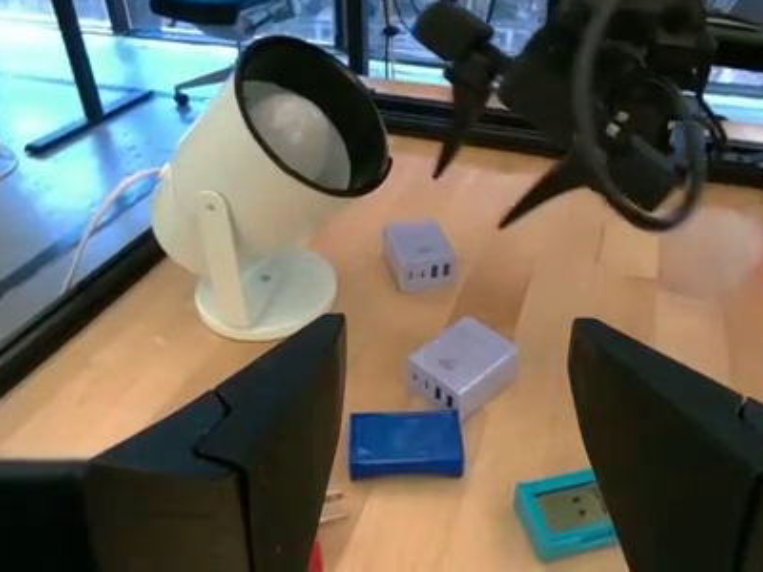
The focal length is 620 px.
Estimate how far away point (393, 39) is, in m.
2.356
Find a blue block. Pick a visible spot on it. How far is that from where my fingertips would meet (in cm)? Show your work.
Where the fingertips would meet: pixel (456, 343), depth ≈ 11.0 cm
Blue block: pixel (403, 441), depth ≈ 33.6 cm
Forward = object depth − fingertip depth = 33.6 − 11.0 = 22.6 cm
Right of the fingertips ≈ -0.8 cm
Down from the fingertips ≈ 9.3 cm
Straight-line distance = √(forward² + right² + down²) = √(22.6² + (-0.8)² + 9.3²) = 24.5 cm
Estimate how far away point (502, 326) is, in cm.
43.8
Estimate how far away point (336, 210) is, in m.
0.368
